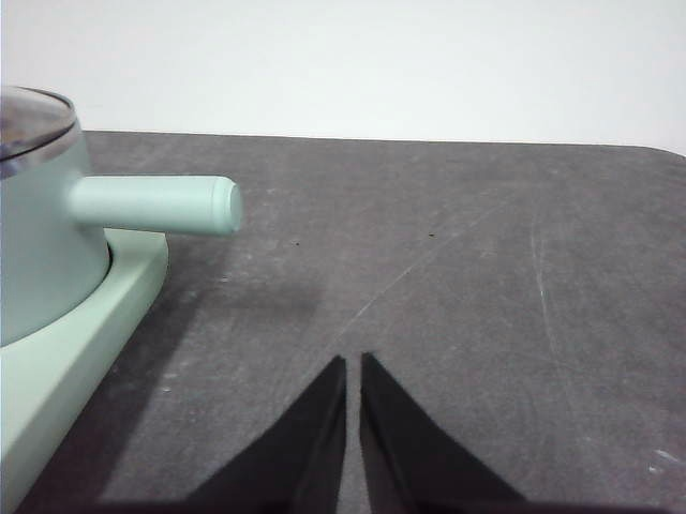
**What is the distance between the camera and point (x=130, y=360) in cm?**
30.8 centimetres

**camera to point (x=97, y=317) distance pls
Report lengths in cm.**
25.7 centimetres

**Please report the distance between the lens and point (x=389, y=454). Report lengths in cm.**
7.9 centimetres

